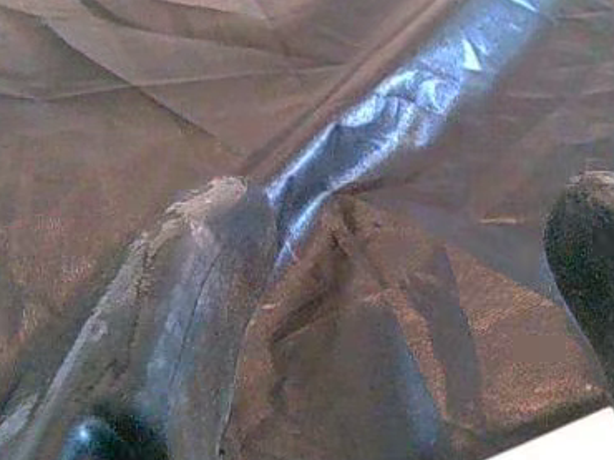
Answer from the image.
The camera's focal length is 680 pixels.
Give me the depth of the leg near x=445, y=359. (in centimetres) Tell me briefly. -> The distance from the camera to the leg near x=445, y=359 is 20.4 centimetres.
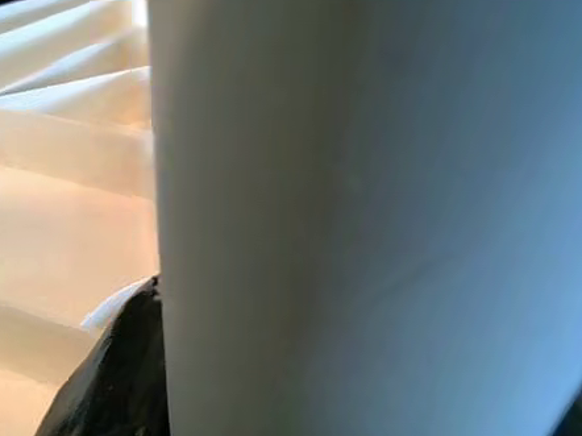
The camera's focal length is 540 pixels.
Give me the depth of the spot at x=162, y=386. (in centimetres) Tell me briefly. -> The distance from the camera to the spot at x=162, y=386 is 6.1 centimetres.
